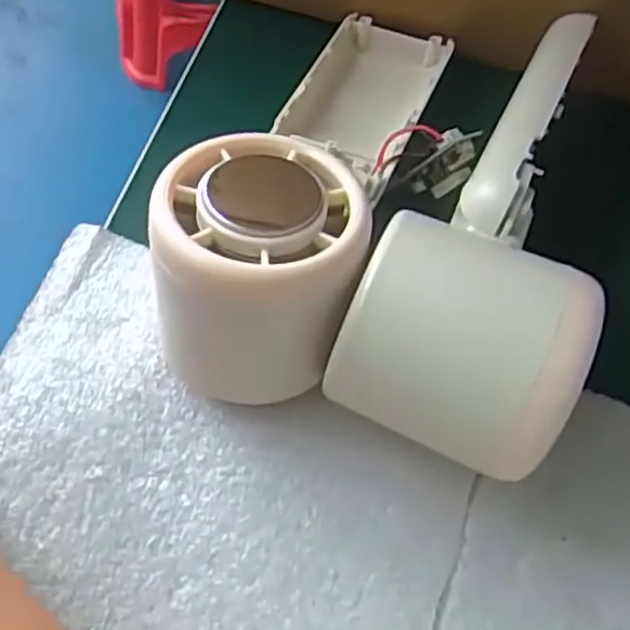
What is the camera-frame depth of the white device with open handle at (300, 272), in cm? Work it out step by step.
Opposite edges: (352, 16), (200, 397)
Real span parallel to the image plane ≈ 13.2 cm
Apparent span = sqrt((352 - 200)^2 + (397 - 16)^2) = 410 px
Focal length ≈ 750 px
Distance = focal length * real span / apparent span = 750 * 13.2 / 410 = 24.1 cm
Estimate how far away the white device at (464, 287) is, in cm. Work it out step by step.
Opposite edges: (593, 19), (400, 435)
Real span parallel to the image plane ≈ 13.6 cm
Apparent span = sqrt((593 - 400)^2 + (435 - 19)^2) = 459 px
Distance = focal length * real span / apparent span = 750 * 13.6 / 459 = 22.2 cm
